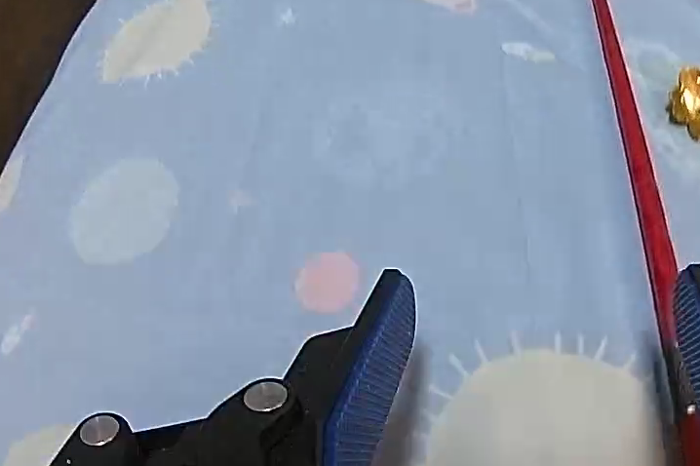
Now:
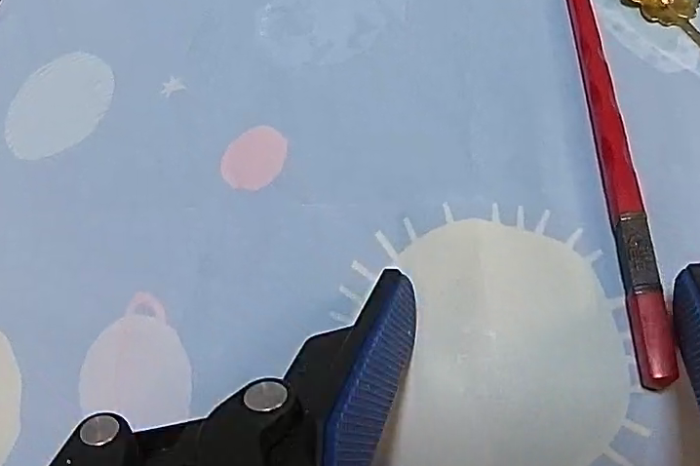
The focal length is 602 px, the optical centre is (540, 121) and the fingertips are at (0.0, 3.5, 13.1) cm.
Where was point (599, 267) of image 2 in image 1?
[651, 389]
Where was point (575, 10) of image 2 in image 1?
[626, 127]
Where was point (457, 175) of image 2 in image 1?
[520, 303]
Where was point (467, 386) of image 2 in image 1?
out of view
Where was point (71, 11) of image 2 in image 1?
[127, 107]
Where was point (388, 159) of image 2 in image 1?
[456, 285]
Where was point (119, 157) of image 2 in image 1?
[190, 270]
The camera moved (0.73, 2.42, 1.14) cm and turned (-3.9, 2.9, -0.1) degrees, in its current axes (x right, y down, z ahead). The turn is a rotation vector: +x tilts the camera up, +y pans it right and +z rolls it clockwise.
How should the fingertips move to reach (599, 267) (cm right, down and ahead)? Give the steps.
Same point in image 1: (651, 389)
Lens distortion: too large to triangulate
Estimated depth ≈ 13.2 cm
Right of the camera = (x - centre x) × depth / focal length = (599 - 540) × 13.2 / 602 = 1.3 cm
Down from the camera = (y - centre y) × depth / focal length = (267 - 121) × 13.2 / 602 = 3.2 cm
From the fingertips = (right, down, depth) - fingertips = (1.3, 3.2, 13.2) - (0.0, 3.5, 13.1) = (1.3, -0.3, 0.1) cm
Between the fingers? yes
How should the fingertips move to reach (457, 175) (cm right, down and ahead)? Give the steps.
Same point in image 1: (520, 303)
Lens distortion: small
With the camera's turn undone = (520, 303) rotated by (3.9, -2.9, 0.1) degrees = (490, 260)
Parallax in y = 260 - 175 = 85 px
Pixels from centre = 260 - 121 = 139 px
Depth = (focal length × move down - pixels from centre × move ahead) / parallax = (602 × 2.42 - 139 × 1.14) / 85 = (1456.84 - 158.46) / 85 = 1298.38 / 85 = 15.3 cm
Right of the camera = (x - centre x) × depth / focal length = (457 - 540) × 15.3 / 602 = -2.1 cm
Down from the camera = (y - centre y) × depth / focal length = (175 - 121) × 15.3 / 602 = 1.4 cm
From the fingertips = (right, down, depth) - fingertips = (-2.1, 1.4, 15.3) - (0.0, 3.5, 13.1) = (-2.1, -2.1, 2.2) cm
Between the fingers? no
